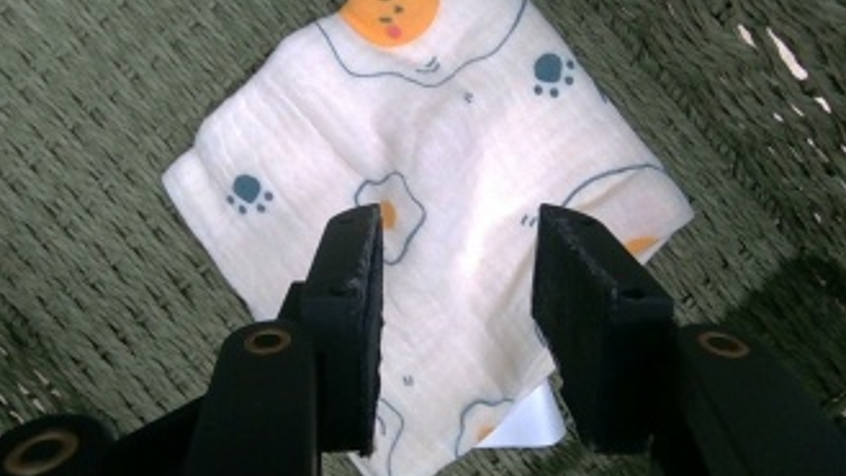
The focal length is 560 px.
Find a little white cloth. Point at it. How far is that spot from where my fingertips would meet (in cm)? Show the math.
Where the fingertips would meet: at (459, 253), depth ≈ 11.4 cm
Little white cloth: at (425, 106), depth ≈ 19.0 cm
Ahead = object depth - fingertip depth = 19.0 - 11.4 = 7.6 cm
Right of the fingertips ≈ -0.5 cm
Down from the fingertips ≈ -4.5 cm
Straight-line distance = √(ahead² + right² + down²) = √(7.6² + (-0.5)² + (-4.5)²) = 8.8 cm
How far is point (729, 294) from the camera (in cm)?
20.8
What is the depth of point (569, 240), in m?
0.091
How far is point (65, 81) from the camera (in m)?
0.218
